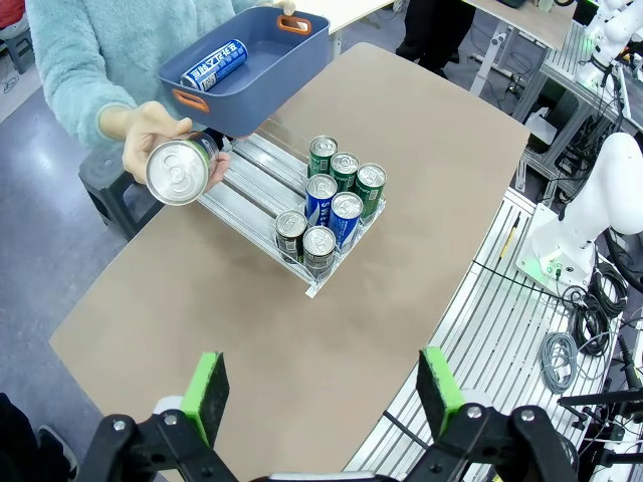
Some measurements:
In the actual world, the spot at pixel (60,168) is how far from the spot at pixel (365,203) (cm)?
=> About 211.0cm.
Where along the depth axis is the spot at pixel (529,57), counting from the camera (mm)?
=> About 2650mm.
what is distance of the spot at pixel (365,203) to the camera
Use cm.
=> About 65.1cm.
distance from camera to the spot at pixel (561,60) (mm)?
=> About 1391mm.
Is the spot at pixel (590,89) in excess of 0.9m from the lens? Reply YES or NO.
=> YES.
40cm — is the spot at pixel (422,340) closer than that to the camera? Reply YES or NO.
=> NO.
